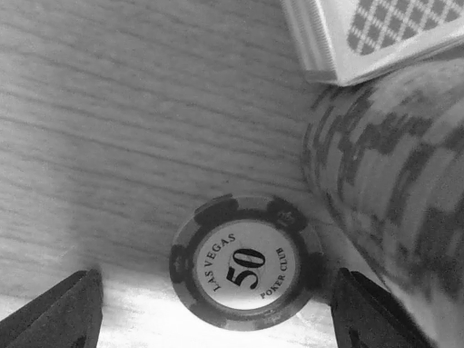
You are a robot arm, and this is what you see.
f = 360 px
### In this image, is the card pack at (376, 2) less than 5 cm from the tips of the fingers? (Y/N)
N

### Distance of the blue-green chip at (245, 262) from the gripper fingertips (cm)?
1.1 cm from the fingertips.

